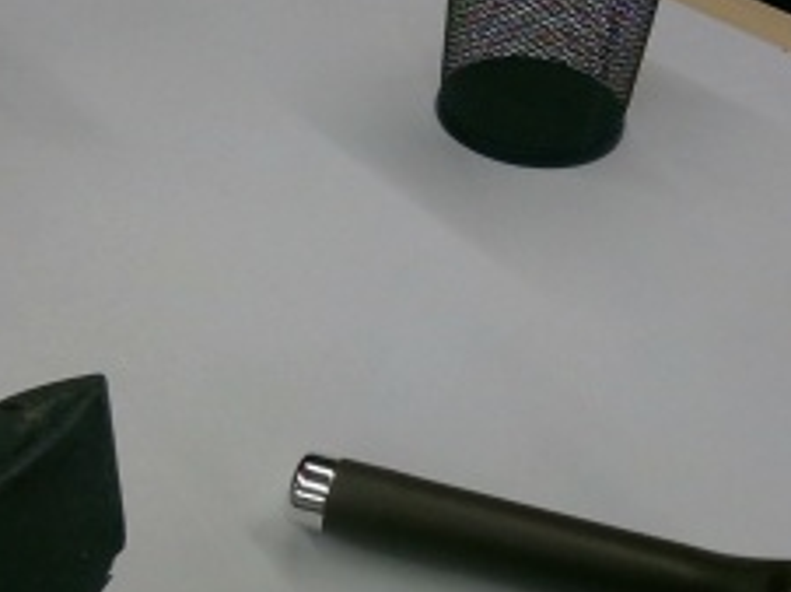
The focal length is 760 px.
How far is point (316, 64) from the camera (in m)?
0.357
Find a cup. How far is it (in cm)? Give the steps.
Position in the image: (547, 40)
Opposite edges: (447, 36), (642, 54)
Size in pixels = sqrt((642 - 447)^2 + (54 - 36)^2) = 196 px
Physical size: about 7.5 cm
Distance from the camera = focal length * physical size / size in pixels = 760 * 7.5 / 196 = 29.1 cm
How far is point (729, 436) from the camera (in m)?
0.224
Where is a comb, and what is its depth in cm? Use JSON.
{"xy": [523, 537], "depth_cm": 17.6}
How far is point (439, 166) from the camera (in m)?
0.307
